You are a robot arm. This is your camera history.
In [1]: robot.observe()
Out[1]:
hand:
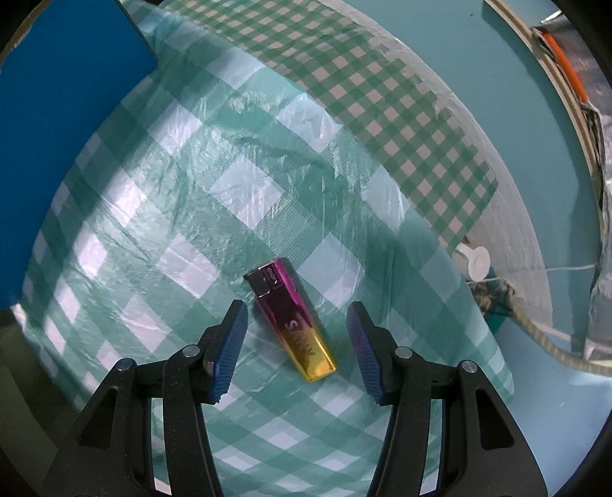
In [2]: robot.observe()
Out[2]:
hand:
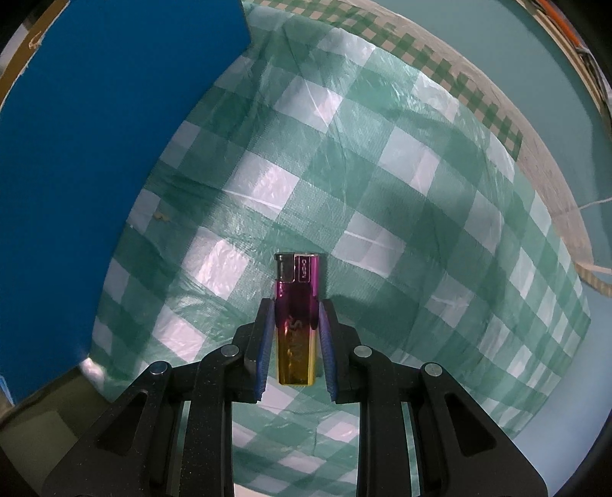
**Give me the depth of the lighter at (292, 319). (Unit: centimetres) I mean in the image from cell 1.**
Somewhere near 12.7 centimetres.

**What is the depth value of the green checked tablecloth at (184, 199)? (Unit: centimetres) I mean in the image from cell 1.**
Somewhere near 12.9 centimetres.

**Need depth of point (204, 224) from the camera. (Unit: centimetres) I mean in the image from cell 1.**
About 13.1 centimetres.

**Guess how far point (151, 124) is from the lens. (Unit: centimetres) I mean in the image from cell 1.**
Approximately 12.3 centimetres.

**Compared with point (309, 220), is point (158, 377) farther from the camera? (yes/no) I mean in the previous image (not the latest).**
no

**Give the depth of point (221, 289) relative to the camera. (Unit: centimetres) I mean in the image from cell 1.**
Looks like 13.4 centimetres.

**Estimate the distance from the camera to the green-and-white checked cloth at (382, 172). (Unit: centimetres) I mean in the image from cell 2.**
The camera is 12.3 centimetres from the green-and-white checked cloth at (382, 172).

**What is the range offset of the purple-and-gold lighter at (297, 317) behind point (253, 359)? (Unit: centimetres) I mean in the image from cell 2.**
It's 4.2 centimetres deeper.

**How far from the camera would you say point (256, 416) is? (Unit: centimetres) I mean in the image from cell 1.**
Maybe 14.1 centimetres.

